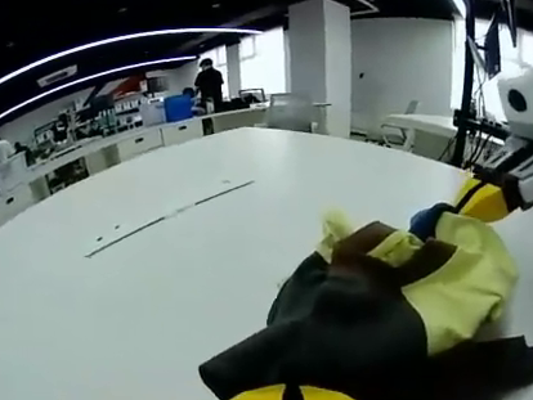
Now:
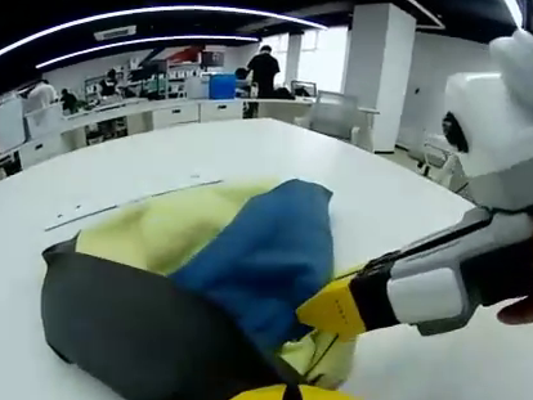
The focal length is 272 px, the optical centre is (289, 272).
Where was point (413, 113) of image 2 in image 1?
[361, 99]
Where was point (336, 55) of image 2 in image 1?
[276, 58]
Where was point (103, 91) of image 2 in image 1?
[55, 137]
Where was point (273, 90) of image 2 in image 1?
[226, 102]
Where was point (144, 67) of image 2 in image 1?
[92, 105]
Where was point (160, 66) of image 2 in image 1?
[108, 101]
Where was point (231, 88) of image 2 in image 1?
[187, 107]
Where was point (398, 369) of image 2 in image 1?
hidden
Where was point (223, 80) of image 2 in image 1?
[178, 101]
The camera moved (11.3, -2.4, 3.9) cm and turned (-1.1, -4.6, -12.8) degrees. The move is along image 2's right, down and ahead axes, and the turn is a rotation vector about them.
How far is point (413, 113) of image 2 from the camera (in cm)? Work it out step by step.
Same point in image 1: (361, 99)
Lens distortion: too large to triangulate
Estimated depth ≈ 391.5 cm
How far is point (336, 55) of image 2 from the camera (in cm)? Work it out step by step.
Same point in image 1: (276, 58)
Lens distortion: too large to triangulate
Estimated depth ≈ 407.7 cm
